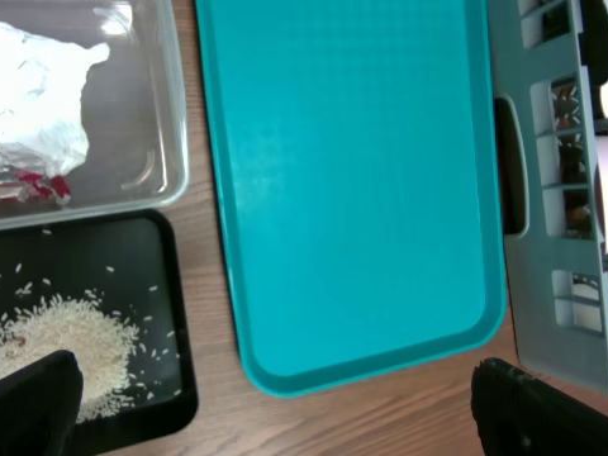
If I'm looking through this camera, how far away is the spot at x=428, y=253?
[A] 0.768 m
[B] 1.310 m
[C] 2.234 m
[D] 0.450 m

[D]

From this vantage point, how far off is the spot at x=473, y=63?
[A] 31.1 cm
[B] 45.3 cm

[B]

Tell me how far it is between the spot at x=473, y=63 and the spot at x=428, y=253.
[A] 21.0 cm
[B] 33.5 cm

[A]

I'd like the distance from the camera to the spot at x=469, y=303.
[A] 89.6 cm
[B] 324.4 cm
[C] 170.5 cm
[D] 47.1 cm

[D]

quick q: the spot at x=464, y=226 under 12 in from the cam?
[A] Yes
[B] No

[B]

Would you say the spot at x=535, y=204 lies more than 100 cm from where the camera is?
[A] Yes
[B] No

[B]

